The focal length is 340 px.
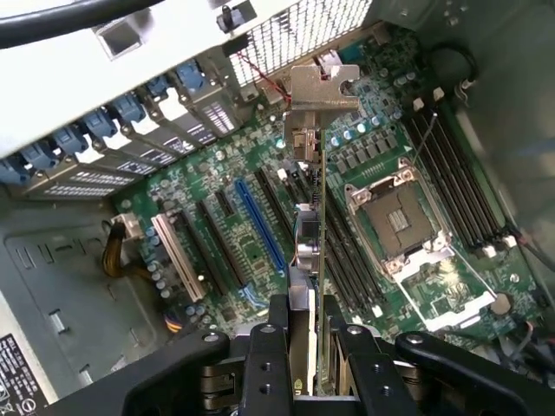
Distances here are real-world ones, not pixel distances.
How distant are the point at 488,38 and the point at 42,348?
1.128ft

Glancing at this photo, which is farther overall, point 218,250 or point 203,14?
point 218,250

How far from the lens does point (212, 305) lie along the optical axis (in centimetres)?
32.2

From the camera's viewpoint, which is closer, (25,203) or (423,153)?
(25,203)

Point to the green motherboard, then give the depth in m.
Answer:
(234,261), 0.316 m

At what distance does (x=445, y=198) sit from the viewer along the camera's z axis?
313 millimetres

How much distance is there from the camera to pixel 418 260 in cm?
30.9

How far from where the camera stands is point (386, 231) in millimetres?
316

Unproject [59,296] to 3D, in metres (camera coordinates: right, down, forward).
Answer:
(-0.138, 0.054, 0.214)

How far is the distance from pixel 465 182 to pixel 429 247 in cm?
6.9

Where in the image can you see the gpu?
(310,234)

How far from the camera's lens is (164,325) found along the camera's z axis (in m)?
0.318

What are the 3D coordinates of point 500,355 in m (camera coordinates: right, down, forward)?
(0.215, 0.138, 0.324)

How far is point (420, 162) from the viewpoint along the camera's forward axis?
1.036 ft

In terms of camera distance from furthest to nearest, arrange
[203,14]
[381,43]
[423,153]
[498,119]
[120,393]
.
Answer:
[423,153] → [381,43] → [498,119] → [203,14] → [120,393]

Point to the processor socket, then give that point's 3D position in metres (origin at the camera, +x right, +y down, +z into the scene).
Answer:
[397, 217], at (0.112, 0.005, 0.316)

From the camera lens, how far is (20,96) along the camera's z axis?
0.542 feet

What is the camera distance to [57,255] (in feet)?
0.755

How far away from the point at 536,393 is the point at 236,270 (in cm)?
25.6

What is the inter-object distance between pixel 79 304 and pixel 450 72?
0.344 metres
